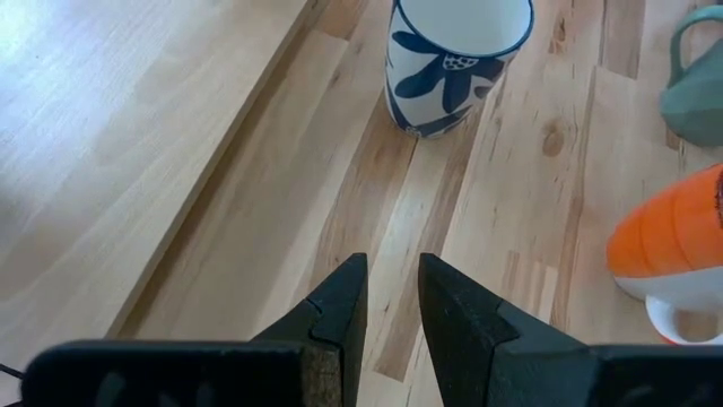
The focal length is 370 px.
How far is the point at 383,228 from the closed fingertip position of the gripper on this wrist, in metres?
0.162

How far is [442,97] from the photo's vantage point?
9.39 inches

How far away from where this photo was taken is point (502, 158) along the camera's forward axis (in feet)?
0.987

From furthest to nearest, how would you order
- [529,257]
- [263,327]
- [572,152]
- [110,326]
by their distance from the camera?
[572,152]
[529,257]
[263,327]
[110,326]

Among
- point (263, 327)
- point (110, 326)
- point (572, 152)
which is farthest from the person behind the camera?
point (572, 152)

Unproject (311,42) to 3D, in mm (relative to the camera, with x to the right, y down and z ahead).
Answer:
(-47, -146, 324)

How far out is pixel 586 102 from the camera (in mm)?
330

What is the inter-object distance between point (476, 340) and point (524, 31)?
0.671 ft

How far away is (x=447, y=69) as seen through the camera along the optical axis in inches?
8.33

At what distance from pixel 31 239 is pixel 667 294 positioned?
381 mm

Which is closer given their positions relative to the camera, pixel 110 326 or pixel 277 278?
pixel 110 326

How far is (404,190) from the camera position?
0.283 metres

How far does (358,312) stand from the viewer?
73 mm

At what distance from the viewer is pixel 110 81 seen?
242 millimetres

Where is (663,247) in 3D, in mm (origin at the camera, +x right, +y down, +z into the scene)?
(180, 24, 217)

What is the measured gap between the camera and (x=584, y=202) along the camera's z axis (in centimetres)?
29.4

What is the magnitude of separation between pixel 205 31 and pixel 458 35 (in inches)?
7.10

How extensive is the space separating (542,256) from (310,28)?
27.5cm

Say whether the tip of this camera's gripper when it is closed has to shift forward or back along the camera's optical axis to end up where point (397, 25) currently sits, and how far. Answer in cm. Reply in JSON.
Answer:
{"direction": "forward", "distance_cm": 10.3}

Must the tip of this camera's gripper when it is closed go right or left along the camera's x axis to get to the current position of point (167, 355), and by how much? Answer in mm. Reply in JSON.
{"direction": "left", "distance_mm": 29}

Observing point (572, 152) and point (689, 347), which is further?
point (572, 152)

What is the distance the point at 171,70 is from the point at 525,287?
0.294 meters

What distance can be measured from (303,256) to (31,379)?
0.225 meters

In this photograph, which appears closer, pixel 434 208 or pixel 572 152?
pixel 434 208

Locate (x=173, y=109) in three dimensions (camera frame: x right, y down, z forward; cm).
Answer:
(-12.6, -6.5, 24.0)

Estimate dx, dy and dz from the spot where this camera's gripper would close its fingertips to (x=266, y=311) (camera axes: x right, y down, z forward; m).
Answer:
(-0.076, 0.051, 0.135)

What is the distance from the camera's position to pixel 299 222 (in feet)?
0.877
